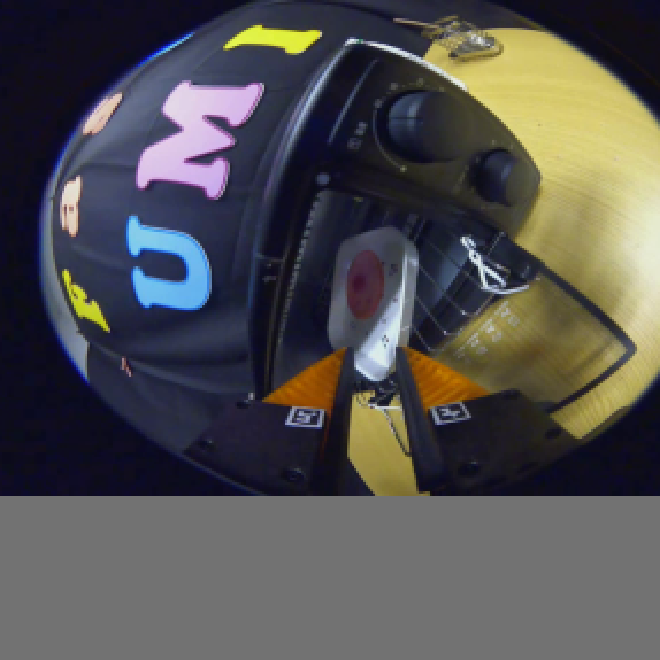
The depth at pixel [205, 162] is 49.1 cm.
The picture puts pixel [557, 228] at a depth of 11.1 cm.
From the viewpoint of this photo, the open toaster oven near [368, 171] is 8.6 cm away.
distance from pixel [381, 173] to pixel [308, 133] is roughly 3.5 cm
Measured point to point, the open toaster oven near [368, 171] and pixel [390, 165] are 1.0 cm apart.
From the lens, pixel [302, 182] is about 8.4 cm away.
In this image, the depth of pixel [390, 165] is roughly 8.5 cm.
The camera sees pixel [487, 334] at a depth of 15.3 cm.
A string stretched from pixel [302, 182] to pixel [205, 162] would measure 56.8 cm.
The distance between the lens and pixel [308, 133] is 7.4 cm.
